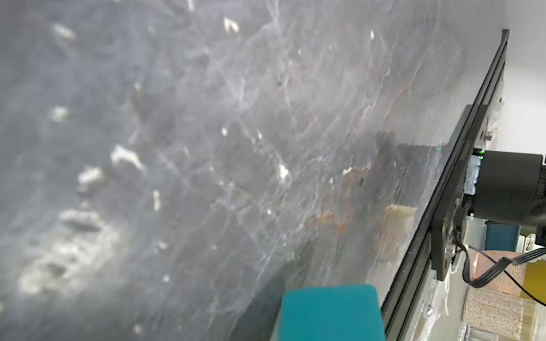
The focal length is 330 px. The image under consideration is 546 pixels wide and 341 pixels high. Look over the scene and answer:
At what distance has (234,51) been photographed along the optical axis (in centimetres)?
7.9

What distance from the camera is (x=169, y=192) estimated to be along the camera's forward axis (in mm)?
69

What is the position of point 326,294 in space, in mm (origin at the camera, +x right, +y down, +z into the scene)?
(16, 35, 94)

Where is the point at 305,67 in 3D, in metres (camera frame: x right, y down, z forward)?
(0.010, -0.027, 0.098)

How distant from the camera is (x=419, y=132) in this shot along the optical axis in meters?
0.190

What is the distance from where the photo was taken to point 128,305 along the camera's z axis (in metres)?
0.064

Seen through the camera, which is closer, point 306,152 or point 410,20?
point 306,152

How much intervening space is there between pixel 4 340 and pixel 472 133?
1.146 ft

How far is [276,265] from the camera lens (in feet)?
0.315

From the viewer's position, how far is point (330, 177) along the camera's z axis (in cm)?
11.6

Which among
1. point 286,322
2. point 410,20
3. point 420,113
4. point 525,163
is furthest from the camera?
point 525,163

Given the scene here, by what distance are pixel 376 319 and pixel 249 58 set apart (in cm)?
7.2

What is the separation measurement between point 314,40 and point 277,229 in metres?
0.053

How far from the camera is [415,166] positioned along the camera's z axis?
192 millimetres

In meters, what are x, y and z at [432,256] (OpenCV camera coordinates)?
(0.131, 0.065, 0.244)

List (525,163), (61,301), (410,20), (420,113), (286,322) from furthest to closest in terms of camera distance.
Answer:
(525,163) > (420,113) > (410,20) > (286,322) > (61,301)

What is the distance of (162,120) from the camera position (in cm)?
6.7

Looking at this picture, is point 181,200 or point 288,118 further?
point 288,118

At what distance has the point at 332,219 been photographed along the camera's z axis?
0.119 m

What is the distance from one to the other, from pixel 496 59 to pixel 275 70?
45.6cm

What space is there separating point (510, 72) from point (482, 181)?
336mm

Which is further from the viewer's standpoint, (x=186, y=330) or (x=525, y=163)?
(x=525, y=163)

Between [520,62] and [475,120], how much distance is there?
0.855ft
